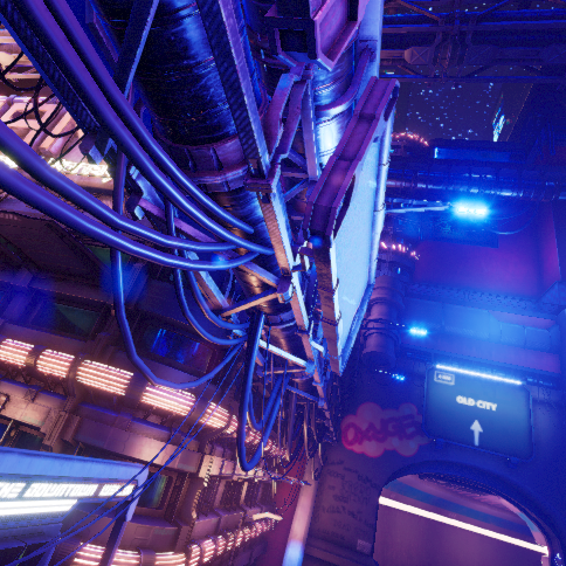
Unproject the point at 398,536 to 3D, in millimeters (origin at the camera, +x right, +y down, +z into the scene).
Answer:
(13445, 29372, 47109)

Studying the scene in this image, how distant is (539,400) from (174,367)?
97.8 ft

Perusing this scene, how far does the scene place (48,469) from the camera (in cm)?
574

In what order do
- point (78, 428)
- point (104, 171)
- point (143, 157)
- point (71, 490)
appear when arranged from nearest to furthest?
point (143, 157) → point (71, 490) → point (78, 428) → point (104, 171)

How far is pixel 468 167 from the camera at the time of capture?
47163 millimetres

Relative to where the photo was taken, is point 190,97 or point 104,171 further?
point 104,171

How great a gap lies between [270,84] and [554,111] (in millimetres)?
60304

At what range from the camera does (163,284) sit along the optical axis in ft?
49.1

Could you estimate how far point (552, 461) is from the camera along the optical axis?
28959 millimetres

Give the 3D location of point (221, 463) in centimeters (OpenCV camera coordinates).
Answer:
(-276, 794, 1741)

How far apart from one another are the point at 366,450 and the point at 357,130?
3048cm

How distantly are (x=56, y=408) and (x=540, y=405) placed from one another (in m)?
33.3

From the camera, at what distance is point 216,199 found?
5070 mm

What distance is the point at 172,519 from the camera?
535 inches

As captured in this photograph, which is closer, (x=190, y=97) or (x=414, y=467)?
(x=190, y=97)

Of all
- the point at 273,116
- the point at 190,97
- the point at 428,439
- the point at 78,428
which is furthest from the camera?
the point at 428,439

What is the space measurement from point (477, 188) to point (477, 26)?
37.6 metres

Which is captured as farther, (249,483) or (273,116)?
(249,483)

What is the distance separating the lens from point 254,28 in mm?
5402

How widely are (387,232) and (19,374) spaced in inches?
1787

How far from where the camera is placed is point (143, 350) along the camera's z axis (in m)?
14.4

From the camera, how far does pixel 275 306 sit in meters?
8.31

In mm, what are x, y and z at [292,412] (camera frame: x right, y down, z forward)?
(365, 4874, 14880)
